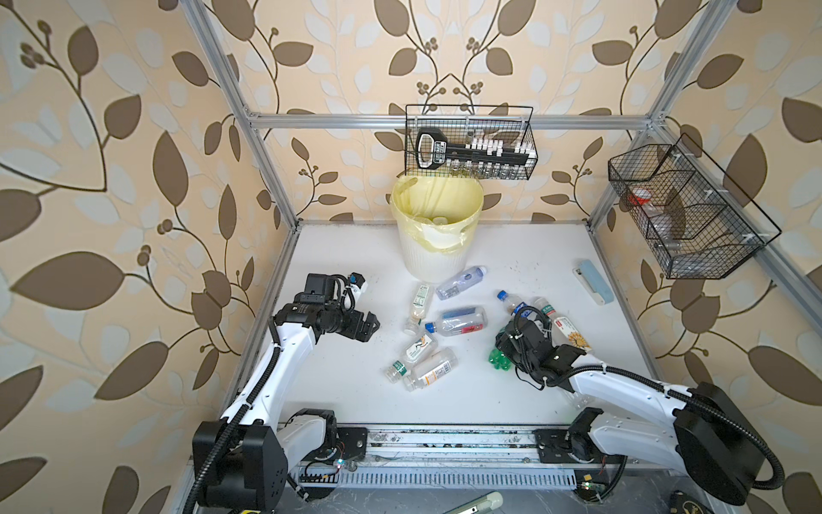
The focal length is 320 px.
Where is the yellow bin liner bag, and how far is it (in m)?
(441, 213), 1.083 m
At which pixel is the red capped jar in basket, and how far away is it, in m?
(641, 196), 0.820 m
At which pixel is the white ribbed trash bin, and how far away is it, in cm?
(432, 252), 88.0 cm
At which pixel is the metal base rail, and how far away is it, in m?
(373, 444), 0.761 m
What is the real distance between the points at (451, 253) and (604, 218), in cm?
70.0
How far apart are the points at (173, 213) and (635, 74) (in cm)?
119.2
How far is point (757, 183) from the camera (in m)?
0.648
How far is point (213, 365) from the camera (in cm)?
82.6
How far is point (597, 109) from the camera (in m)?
0.911
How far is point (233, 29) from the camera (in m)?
0.776
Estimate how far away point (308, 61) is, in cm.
82.6
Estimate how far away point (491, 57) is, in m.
0.813
